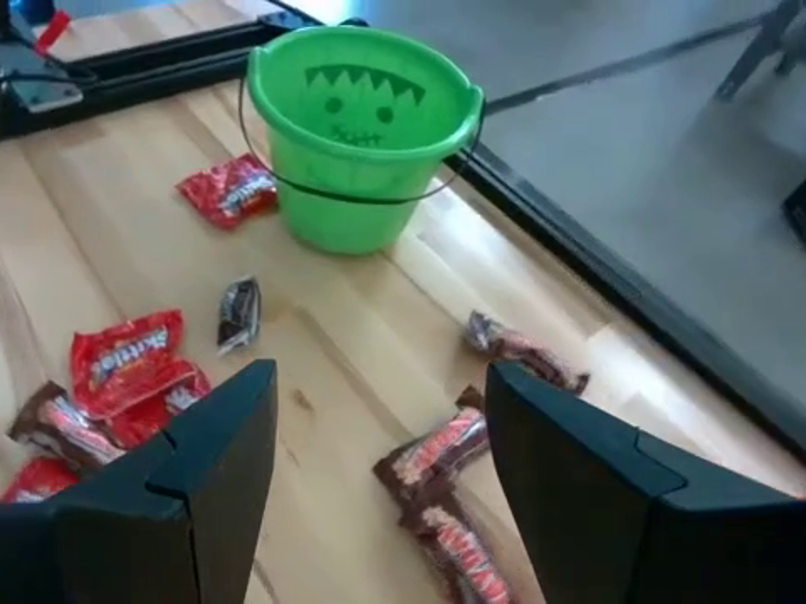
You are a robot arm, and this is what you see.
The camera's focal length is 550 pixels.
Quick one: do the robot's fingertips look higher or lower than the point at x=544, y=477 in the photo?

higher

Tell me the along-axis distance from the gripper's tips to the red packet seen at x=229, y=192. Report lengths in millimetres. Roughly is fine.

389

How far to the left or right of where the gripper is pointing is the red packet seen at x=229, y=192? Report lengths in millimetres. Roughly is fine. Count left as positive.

+113

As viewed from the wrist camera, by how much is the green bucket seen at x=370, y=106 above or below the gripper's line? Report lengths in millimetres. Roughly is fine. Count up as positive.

+46

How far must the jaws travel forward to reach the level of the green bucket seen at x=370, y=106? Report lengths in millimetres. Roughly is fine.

413

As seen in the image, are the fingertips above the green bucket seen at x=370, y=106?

no

